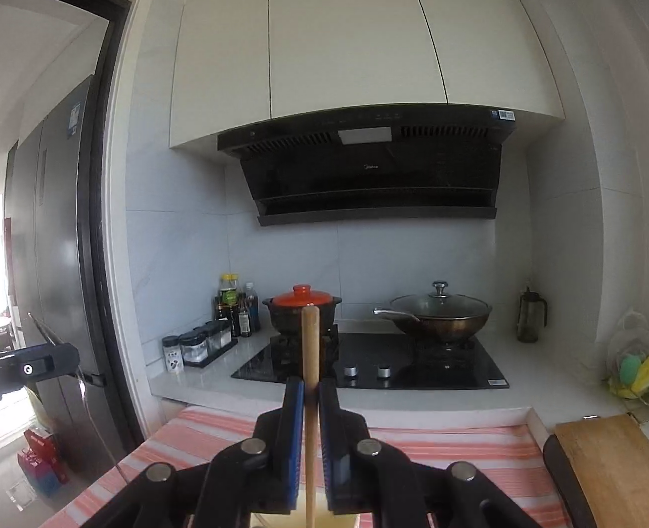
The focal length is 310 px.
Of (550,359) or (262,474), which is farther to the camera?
(550,359)

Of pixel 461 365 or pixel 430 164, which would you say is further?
pixel 430 164

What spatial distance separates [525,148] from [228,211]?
1.268m

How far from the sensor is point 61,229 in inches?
29.14

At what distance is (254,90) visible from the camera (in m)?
0.814

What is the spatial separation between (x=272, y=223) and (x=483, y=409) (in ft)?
3.098

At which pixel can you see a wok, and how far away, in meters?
(439, 316), 0.730 meters

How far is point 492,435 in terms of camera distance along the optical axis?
0.510 meters

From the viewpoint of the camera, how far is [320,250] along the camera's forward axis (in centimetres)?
120.4

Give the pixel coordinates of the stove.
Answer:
(374, 364)

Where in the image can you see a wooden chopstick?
[310, 433]

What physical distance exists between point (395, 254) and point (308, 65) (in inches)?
28.79

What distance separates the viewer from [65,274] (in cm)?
75.0

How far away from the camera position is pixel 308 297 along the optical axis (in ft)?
3.028

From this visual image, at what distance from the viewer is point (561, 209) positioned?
74.7 centimetres

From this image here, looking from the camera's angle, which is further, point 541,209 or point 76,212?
point 541,209

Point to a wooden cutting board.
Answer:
(618,473)

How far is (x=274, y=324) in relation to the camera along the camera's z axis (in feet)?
3.072

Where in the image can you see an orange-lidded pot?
(302, 309)

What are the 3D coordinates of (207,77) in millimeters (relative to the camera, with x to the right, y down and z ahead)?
(-378, -649, 846)

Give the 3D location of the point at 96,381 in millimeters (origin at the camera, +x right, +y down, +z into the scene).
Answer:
(-762, 366, 756)

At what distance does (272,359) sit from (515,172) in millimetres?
1130
